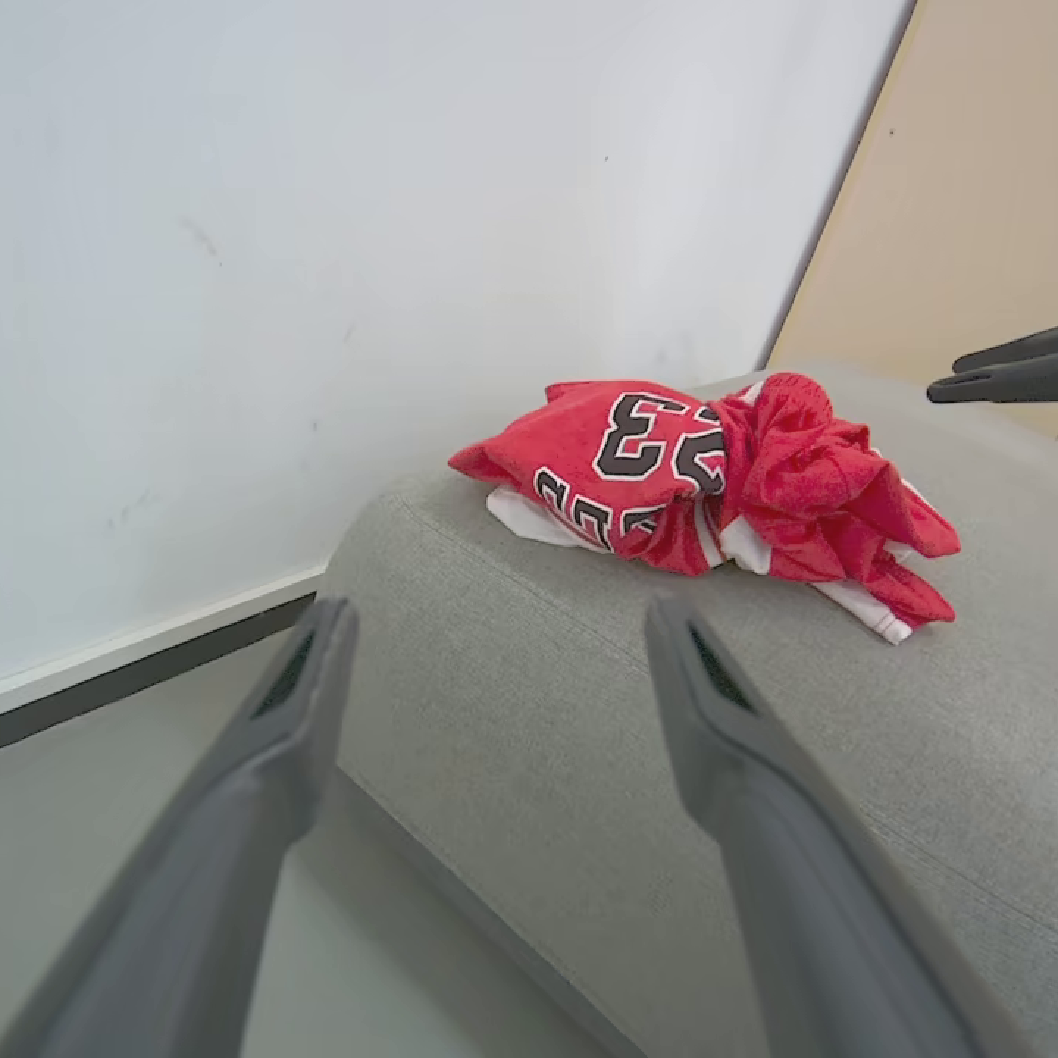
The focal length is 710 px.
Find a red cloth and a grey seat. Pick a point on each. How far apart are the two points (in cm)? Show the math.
Red cloth: at (650, 465), depth ≈ 40.3 cm
Grey seat: at (983, 729), depth ≈ 37.9 cm
Difference in the image plane ≈ 22.9 cm
Depth difference = 40.3 - 37.9 = 2.4 cm
Straight-line distance = √(difference in the image plane² + depth difference²) = √(22.9² + 2.4²) = 23.0 cm
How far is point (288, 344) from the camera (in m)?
0.650
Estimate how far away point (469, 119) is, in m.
0.673
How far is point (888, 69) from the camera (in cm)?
132.1
